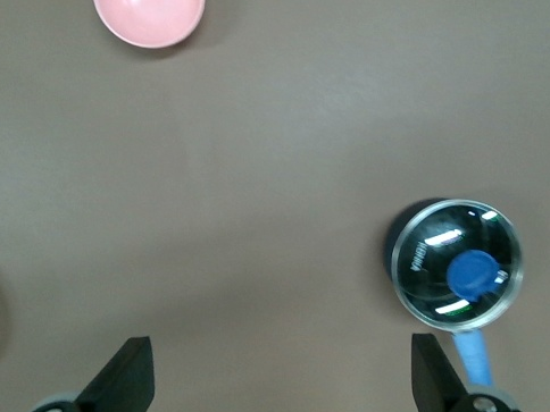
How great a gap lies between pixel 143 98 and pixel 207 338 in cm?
36.0

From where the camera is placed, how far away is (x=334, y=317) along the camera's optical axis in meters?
0.66

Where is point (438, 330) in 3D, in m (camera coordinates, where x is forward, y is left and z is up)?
(0.653, -0.246, -0.188)

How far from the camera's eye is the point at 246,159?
635 mm

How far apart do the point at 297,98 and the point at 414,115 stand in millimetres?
172

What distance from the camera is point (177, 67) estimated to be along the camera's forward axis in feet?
2.04

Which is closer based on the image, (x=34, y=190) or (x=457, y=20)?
(x=457, y=20)

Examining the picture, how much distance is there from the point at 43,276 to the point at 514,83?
0.74 meters

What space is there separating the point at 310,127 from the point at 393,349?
0.35 m

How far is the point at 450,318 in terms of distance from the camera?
56.5 cm

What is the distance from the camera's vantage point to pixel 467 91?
61.2 centimetres

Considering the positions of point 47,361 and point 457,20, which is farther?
point 47,361

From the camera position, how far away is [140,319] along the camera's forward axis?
2.186ft

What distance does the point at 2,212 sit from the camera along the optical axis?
65.3 cm

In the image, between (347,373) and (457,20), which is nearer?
(457,20)

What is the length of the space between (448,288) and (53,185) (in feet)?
1.84

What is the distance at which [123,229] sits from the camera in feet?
2.14

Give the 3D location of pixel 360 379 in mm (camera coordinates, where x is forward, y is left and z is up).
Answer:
(668, -131, -263)

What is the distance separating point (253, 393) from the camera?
67.5 centimetres

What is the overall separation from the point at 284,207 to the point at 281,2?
0.954 ft

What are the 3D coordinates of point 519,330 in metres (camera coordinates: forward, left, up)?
(0.654, -0.377, -0.193)
